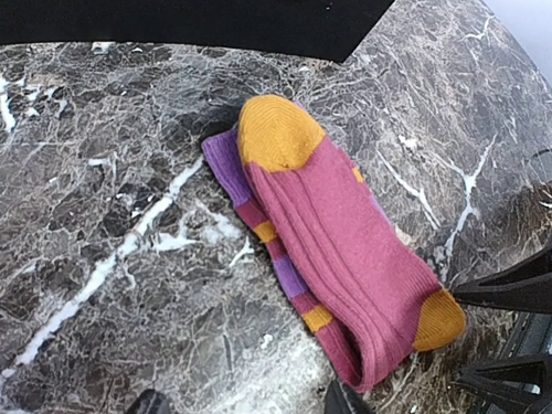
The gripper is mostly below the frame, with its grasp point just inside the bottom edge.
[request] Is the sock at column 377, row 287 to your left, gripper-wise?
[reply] Nope.
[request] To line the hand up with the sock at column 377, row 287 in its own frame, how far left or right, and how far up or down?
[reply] Right: 2.8 in / down: 1.3 in.
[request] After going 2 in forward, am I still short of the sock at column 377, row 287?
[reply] Yep.
